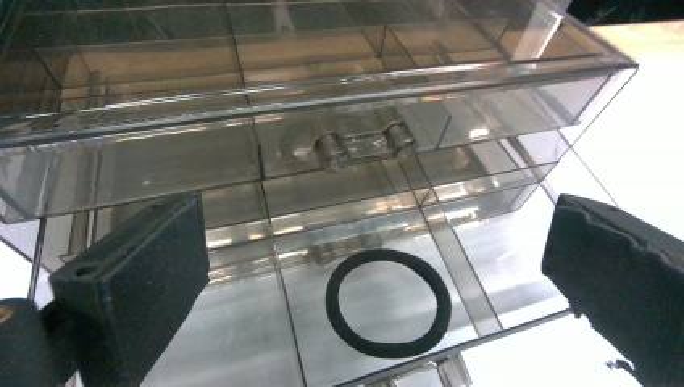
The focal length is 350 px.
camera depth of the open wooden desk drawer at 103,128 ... no open wooden desk drawer in this image
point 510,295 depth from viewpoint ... 18.9 centimeters
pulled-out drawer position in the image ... 475,266
